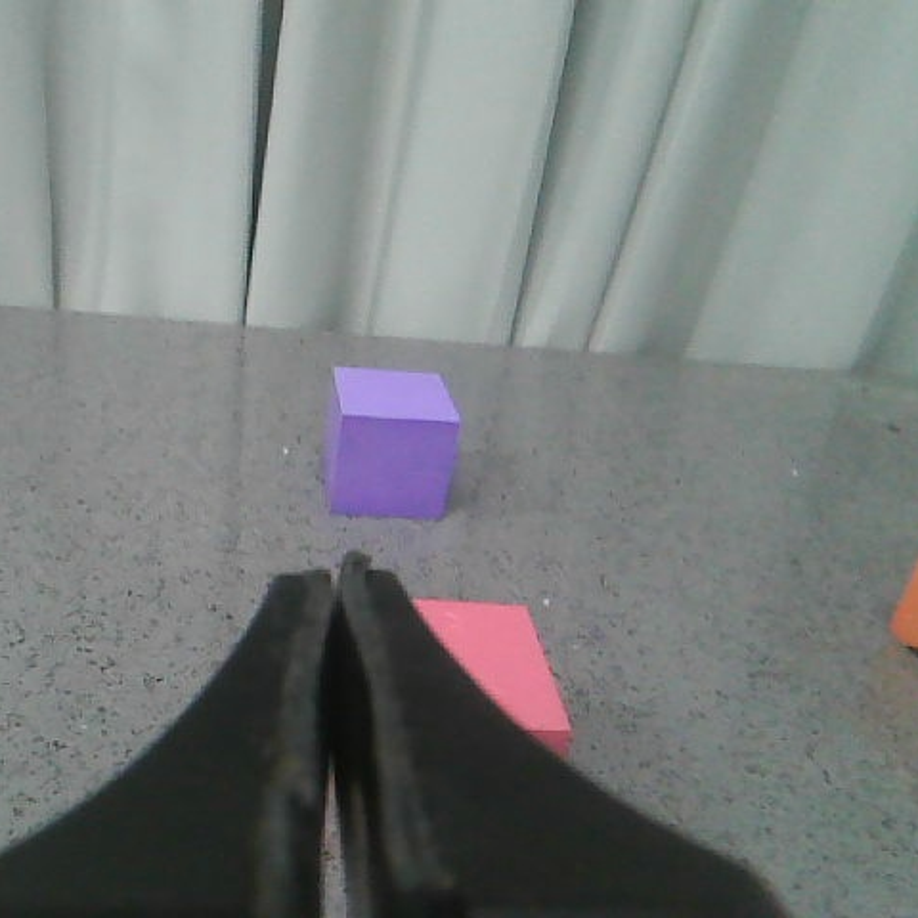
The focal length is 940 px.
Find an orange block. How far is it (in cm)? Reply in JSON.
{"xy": [915, 603], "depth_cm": 43.6}
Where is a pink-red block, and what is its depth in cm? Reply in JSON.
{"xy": [490, 639], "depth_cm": 32.9}
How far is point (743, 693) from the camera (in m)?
0.408
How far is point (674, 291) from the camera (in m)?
0.736
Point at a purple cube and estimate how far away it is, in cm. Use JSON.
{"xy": [393, 419], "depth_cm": 47.5}
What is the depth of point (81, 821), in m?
0.065
